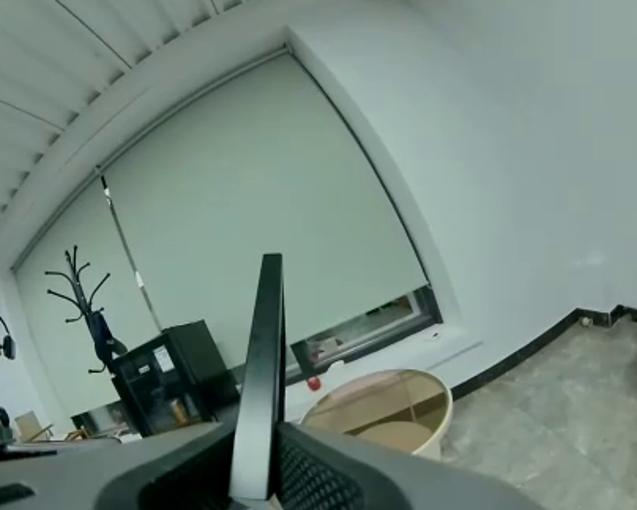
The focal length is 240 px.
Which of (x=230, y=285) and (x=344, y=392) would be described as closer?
(x=344, y=392)

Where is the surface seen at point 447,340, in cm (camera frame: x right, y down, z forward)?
(69.8, 41.7, 118.2)

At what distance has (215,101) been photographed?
1.50m

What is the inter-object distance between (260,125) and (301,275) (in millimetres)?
996

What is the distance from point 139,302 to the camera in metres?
1.37

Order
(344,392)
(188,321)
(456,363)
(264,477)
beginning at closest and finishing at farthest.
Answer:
(264,477) < (344,392) < (456,363) < (188,321)

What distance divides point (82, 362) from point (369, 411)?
2.41 m

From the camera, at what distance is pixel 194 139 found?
1473 mm

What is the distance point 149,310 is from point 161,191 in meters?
0.85

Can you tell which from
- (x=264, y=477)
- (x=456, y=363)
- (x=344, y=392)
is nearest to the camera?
(x=264, y=477)

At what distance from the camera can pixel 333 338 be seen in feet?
5.42

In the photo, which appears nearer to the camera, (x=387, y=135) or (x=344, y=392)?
(x=344, y=392)

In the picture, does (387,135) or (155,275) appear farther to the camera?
(155,275)

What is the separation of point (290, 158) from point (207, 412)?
1.45 m

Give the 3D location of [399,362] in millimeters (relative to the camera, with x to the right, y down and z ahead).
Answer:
(450, 545, 1182)

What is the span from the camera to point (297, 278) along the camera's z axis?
4.551 feet

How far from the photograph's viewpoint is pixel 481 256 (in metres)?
1.20

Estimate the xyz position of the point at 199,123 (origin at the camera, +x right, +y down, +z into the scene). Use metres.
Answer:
(-0.773, -0.955, 1.484)

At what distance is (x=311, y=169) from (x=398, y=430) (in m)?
1.44

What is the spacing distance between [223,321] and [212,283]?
0.26m

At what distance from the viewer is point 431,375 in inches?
33.32

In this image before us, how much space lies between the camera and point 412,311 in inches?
63.92

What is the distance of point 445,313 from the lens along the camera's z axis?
1.34m
